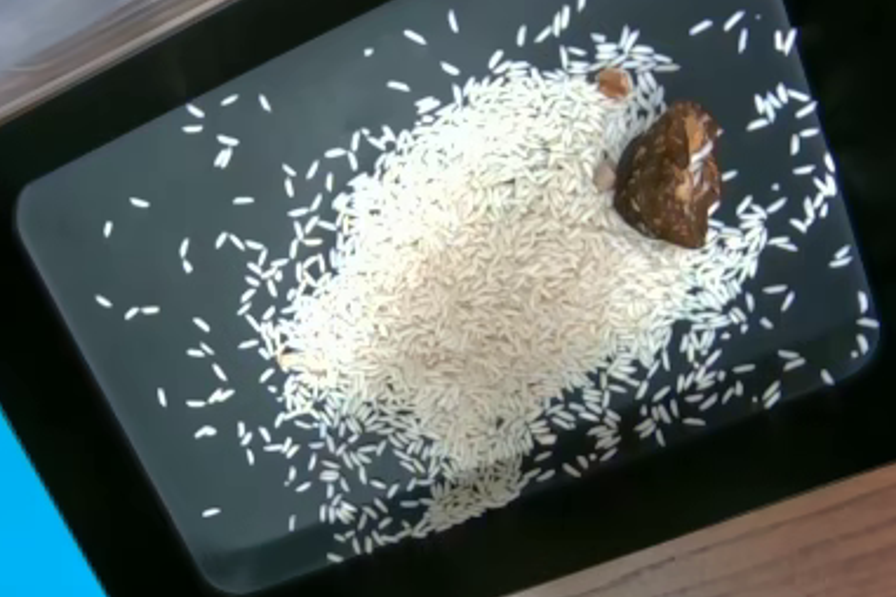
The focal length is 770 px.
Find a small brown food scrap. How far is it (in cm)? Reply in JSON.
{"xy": [669, 184], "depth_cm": 20.2}
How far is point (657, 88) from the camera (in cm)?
22.6
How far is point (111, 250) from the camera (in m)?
0.255
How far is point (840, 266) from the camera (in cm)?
23.6
